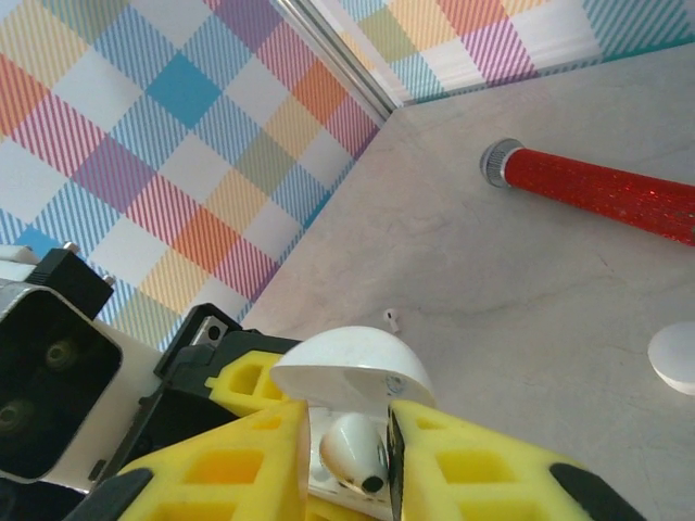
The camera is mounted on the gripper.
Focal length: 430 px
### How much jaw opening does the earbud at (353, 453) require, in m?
0.017 m

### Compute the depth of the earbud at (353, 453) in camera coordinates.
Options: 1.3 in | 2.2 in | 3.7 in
3.7 in

